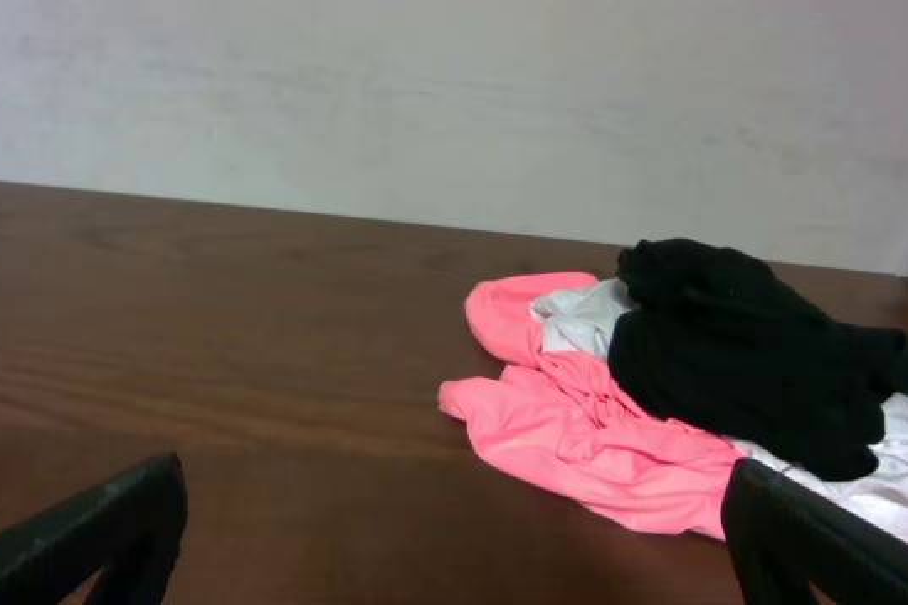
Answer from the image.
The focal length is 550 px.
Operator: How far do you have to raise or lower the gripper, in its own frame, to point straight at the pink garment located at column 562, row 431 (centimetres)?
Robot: 13.5 centimetres down.
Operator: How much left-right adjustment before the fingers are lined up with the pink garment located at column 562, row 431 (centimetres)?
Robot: 6.3 centimetres to the right.
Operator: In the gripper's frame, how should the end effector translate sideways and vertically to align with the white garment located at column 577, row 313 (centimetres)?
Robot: 9.1 centimetres to the right, 10.9 centimetres down.
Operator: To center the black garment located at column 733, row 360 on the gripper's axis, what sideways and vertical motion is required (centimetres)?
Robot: 16.3 centimetres to the right, 9.4 centimetres down.
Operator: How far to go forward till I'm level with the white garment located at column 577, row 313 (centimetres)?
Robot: 30.0 centimetres.
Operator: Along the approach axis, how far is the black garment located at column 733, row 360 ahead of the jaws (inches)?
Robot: 8.1 inches.
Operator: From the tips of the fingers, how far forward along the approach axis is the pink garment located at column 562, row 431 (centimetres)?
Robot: 19.2 centimetres.
